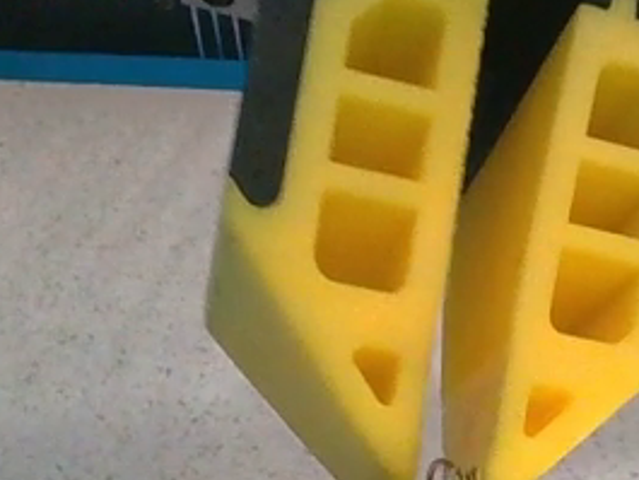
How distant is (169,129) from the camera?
0.76m

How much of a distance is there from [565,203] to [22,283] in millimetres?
562

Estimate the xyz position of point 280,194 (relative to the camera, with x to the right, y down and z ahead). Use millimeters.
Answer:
(-4, -5, 103)

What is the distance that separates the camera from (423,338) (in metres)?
0.10

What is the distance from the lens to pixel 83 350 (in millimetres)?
567

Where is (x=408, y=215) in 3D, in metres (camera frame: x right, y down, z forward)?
(0.010, -0.003, 0.105)

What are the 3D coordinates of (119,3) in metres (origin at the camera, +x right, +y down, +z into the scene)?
(-0.172, -0.208, 0.853)

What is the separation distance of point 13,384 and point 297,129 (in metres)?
0.49

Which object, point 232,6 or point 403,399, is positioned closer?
point 403,399

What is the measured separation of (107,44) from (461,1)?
0.82 meters

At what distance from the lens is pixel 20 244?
65.9 cm

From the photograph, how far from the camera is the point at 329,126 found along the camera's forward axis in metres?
0.10

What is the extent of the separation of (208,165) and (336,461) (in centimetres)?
61.0

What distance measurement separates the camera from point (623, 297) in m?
0.11

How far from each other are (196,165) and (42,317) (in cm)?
17.1

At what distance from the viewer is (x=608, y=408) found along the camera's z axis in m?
0.11

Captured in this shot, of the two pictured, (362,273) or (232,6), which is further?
(232,6)

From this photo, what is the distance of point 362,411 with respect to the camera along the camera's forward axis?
10.2cm

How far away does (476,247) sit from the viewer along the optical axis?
13.2cm
